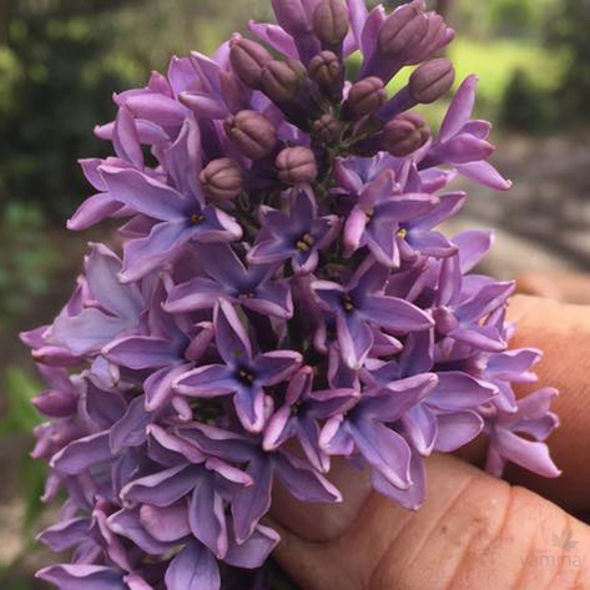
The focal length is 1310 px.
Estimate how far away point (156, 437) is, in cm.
17.1
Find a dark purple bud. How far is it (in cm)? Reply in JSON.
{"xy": [251, 134], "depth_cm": 17.0}
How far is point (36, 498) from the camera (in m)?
0.25
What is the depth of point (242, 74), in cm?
17.4
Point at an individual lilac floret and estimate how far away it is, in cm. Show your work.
Location: (240, 371)
Opposite edges: (216, 308), (265, 420)
Span in the image = sqrt((265 - 216)^2 + (420 - 308)^2) = 122 px
Real span: about 1.6 cm
Distance = focal length * real span / span in the image = 1310 * 1.6 / 122 = 17.2 cm
